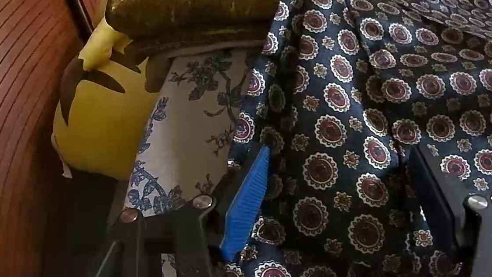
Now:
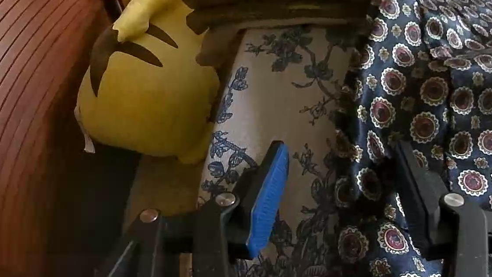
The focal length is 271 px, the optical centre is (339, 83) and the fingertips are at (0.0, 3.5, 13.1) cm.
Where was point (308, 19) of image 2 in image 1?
[227, 43]
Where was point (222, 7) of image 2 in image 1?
[151, 37]
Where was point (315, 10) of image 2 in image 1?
[230, 33]
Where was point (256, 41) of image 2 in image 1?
[181, 69]
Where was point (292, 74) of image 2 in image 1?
[206, 102]
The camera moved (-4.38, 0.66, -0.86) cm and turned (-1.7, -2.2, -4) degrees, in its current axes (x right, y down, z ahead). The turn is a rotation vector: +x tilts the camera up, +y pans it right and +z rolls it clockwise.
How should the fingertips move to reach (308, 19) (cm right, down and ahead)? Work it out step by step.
Same point in image 1: (227, 43)
Lens distortion: too large to triangulate
Depth by eye ≈ 17.4 cm
Right of the camera = (x - centre x) × depth / focal length = (308 - 339) × 17.4 / 271 = -2.0 cm
Down from the camera = (y - centre y) × depth / focal length = (19 - 83) × 17.4 / 271 = -4.1 cm
From the fingertips = (right, down, depth) - fingertips = (-2.0, -4.1, 17.4) - (0.0, 3.5, 13.1) = (-2.0, -7.6, 4.3) cm
Between the fingers? no
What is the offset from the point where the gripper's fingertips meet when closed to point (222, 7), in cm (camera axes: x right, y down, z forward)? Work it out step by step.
Same point in image 1: (151, 37)
Lens distortion: too large to triangulate
Depth by eye ≈ 16.5 cm
Right of the camera ≈ -7.8 cm
Down from the camera ≈ -5.1 cm
From the fingertips = (right, down, depth) - fingertips = (-7.8, -5.1, 16.5) - (0.0, 3.5, 13.1) = (-7.8, -8.6, 3.4) cm
Between the fingers? no
